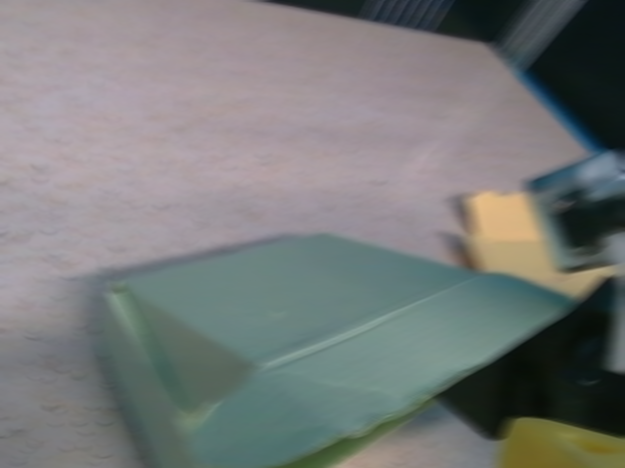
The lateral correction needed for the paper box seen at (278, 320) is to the right.
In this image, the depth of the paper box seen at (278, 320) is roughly 196 mm.
